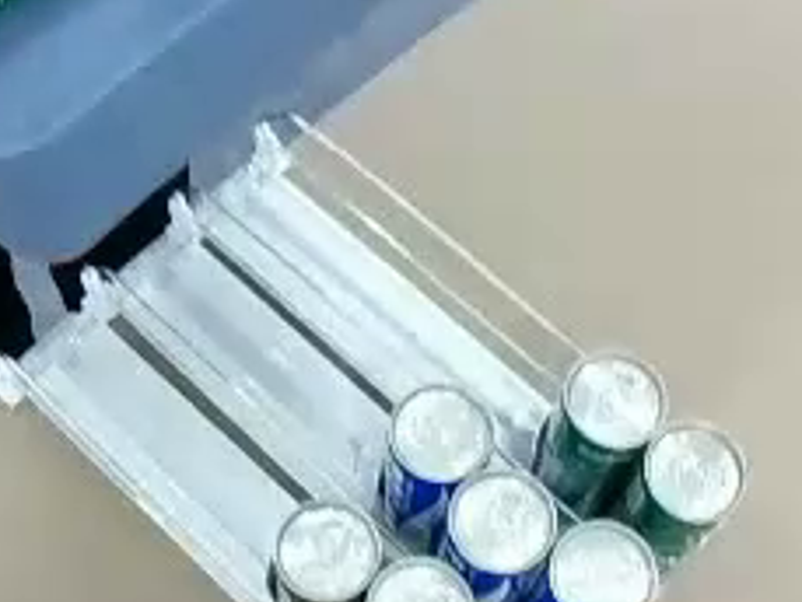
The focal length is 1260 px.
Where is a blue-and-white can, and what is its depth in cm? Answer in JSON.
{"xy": [593, 589], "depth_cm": 57.1}
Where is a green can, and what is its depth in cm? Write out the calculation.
Pixel: (688, 481)
Endpoints: (638, 531), (729, 439)
Size in pixels = sqrt((729 - 638)**2 + (531 - 439)**2) = 129 px
Real size ~ 6.4 cm
Distance = focal length * real size / size in pixels = 1260 * 6.4 / 129 = 62.5 cm
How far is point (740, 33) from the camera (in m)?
0.85
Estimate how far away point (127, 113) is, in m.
0.51
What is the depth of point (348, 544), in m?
0.60
